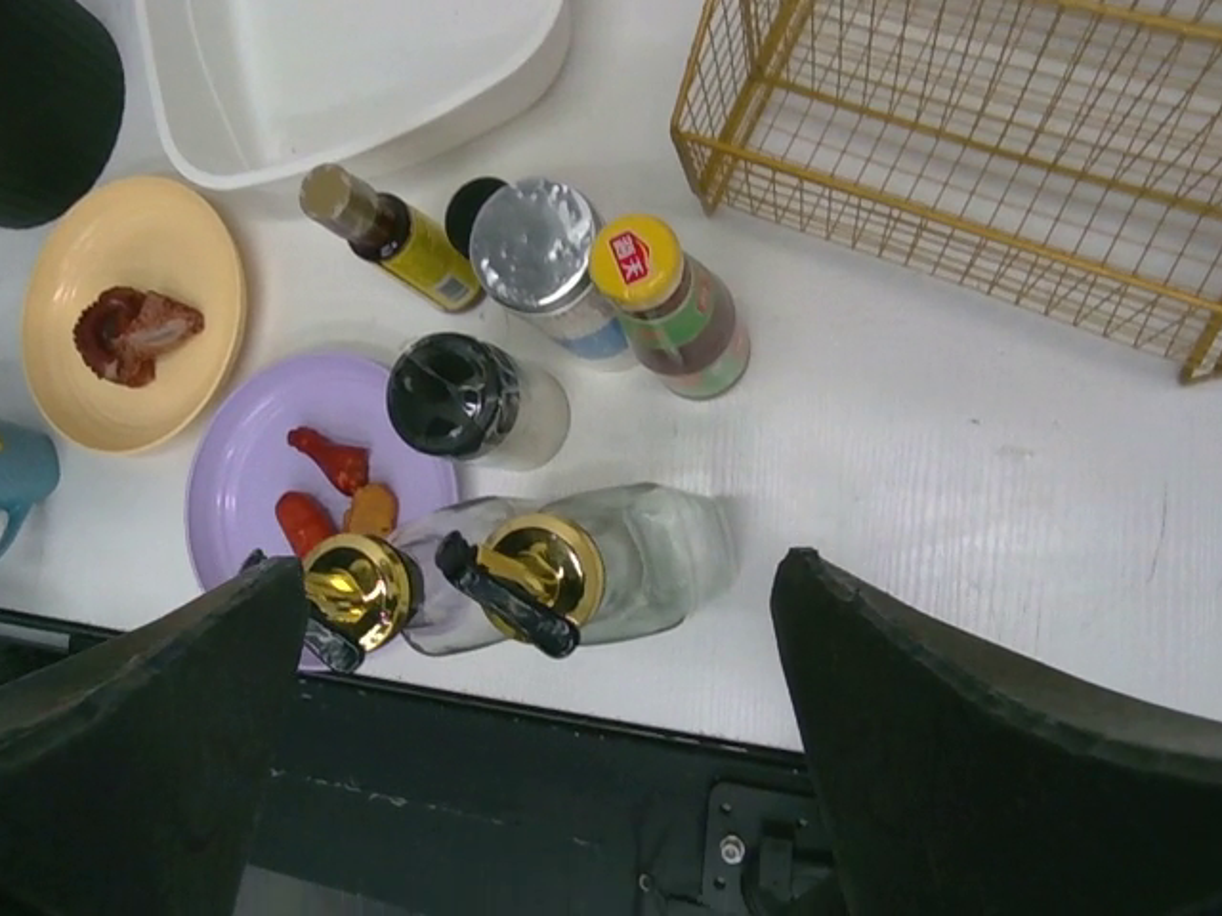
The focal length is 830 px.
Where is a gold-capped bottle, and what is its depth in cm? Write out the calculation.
Position in the image: (392, 237)
Edges: (376, 263), (411, 208)
Span in the image = sqrt((411 - 376)^2 + (263 - 208)^2) = 65 px
Physical span ≈ 3.3 cm
Distance = focal length * physical span / span in the image = 830 * 3.3 / 65 = 42.1 cm
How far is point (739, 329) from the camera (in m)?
0.40
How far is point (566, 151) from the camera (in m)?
0.51
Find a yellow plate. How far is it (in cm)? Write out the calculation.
Position in the image: (146, 239)
Edges: (134, 178), (134, 451)
Span in the image = 451 - 178 = 273 px
Physical span ≈ 19.7 cm
Distance = focal length * physical span / span in the image = 830 * 19.7 / 273 = 59.9 cm
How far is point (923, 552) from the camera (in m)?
0.43
